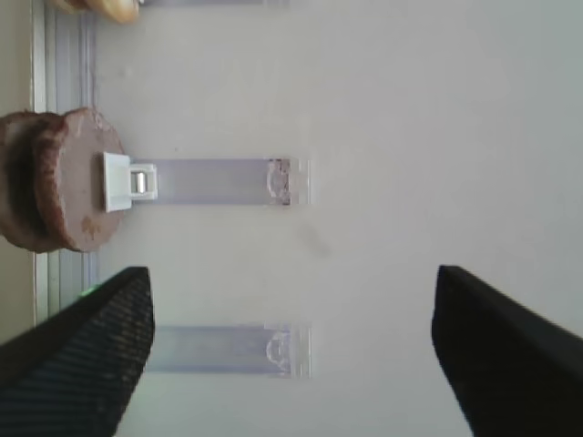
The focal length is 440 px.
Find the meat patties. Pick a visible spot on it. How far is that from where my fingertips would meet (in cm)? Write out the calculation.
Where the fingertips would meet: at (292, 294), depth ~ 12.2 cm
Meat patties: at (64, 182), depth ~ 25.4 cm
Forward = object depth - fingertip depth = 25.4 - 12.2 = 13.2 cm
Right of the fingertips ~ -13.0 cm
Down from the fingertips ~ -3.7 cm
Distance = sqrt(forward**2 + right**2 + down**2) = sqrt(13.2**2 + (-13.0)**2 + (-3.7)**2) = 18.9 cm
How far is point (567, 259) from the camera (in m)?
0.322
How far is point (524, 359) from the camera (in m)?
0.079
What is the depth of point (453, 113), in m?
0.322
